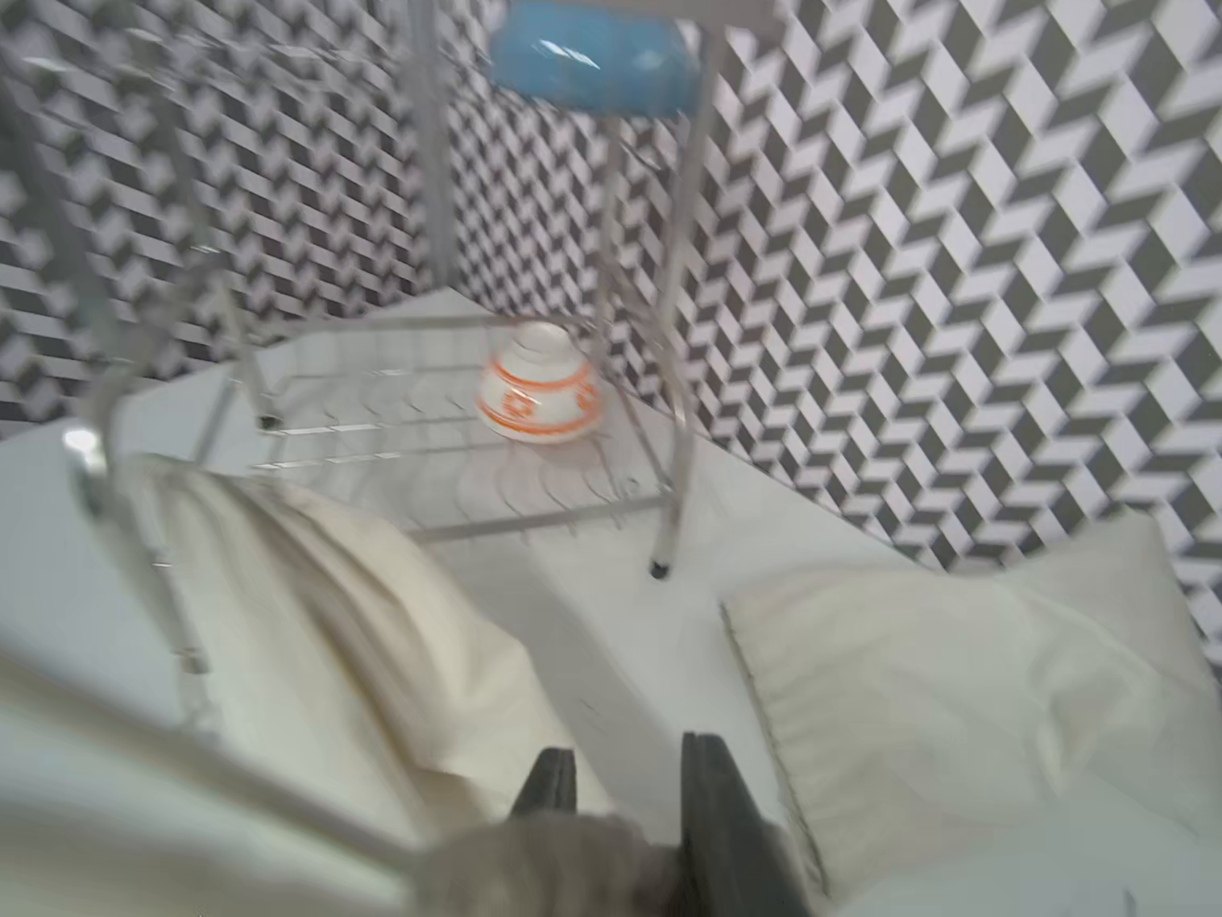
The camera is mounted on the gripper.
the orange-and-white bowl at (540, 395) real width (centimetres): 10.0
the bag at (325, 621)/the orange-and-white bowl at (540, 395) farther from lens: orange-and-white bowl
true distance the bag at (325, 621) to the orange-and-white bowl at (540, 395) (centimetres): 28.3
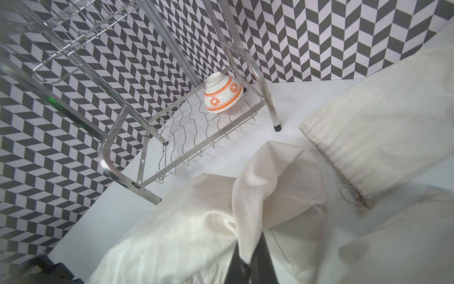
the orange-patterned bowl at (222, 97) real width (centimetres): 10.6
